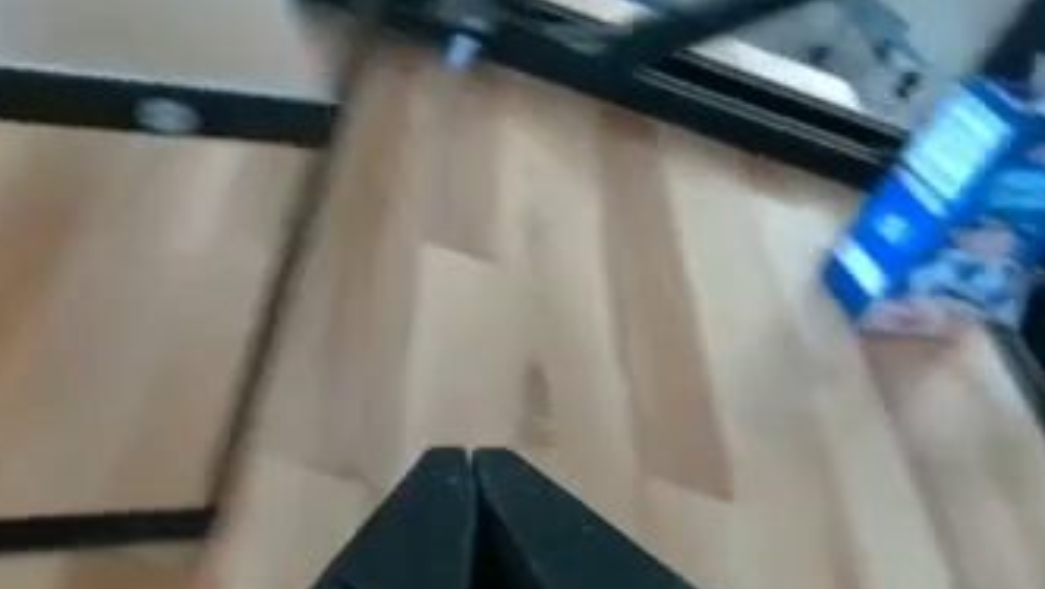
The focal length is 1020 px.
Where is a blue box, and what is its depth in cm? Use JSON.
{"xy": [980, 200], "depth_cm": 45.5}
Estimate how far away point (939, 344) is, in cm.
51.9
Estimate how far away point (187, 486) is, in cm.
31.0
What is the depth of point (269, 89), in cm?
20.4
